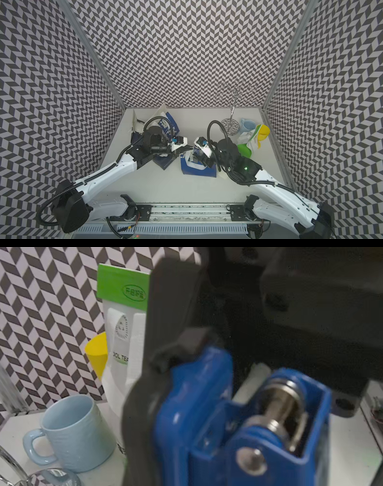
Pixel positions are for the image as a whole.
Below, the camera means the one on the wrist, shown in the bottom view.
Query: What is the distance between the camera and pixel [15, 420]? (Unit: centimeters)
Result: 69.3
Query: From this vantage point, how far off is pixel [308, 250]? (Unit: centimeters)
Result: 9.6
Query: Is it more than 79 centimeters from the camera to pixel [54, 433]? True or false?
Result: False
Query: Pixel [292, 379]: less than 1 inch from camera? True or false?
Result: False
